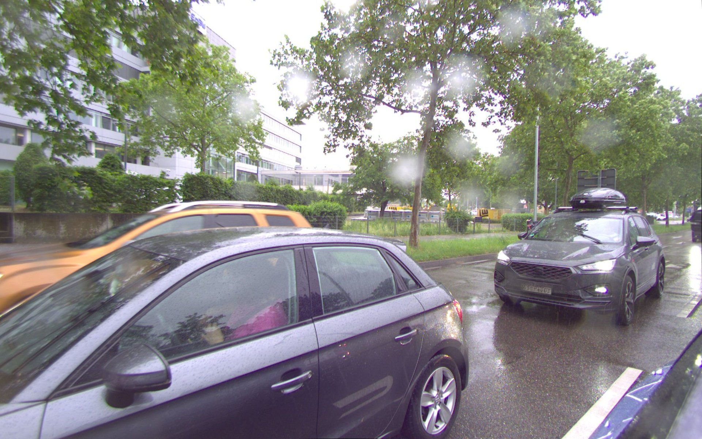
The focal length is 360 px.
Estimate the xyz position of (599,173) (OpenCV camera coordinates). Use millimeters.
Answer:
(20099, -3157, 28810)

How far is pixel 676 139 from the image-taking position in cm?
3438

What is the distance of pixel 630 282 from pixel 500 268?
169 cm

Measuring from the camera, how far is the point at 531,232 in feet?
22.4

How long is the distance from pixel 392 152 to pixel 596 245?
30.9 meters

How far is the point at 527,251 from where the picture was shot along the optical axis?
5626 millimetres

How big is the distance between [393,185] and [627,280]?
27.8 metres

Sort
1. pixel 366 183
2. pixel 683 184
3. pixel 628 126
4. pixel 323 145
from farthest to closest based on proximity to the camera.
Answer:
1. pixel 683 184
2. pixel 366 183
3. pixel 628 126
4. pixel 323 145

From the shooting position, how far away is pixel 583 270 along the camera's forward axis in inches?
195

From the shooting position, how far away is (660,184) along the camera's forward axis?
40316 millimetres

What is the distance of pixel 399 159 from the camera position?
36.7 meters

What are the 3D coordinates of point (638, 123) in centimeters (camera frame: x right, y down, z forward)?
(1631, -496, 2025)

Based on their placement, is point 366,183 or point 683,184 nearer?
point 366,183

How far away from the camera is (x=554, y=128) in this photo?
2260 cm

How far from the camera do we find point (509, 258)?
19.4 feet

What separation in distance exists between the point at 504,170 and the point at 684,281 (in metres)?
17.8

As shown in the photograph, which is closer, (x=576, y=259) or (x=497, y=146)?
(x=576, y=259)

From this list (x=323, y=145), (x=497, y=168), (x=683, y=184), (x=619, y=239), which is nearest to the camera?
(x=619, y=239)

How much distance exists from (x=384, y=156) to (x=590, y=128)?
52.1 feet

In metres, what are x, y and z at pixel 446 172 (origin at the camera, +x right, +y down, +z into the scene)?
(5.03, -2.05, 18.14)

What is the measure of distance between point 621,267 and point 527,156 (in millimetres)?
20024

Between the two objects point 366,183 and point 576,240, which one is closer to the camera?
point 576,240

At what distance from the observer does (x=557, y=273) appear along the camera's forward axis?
5.34 m
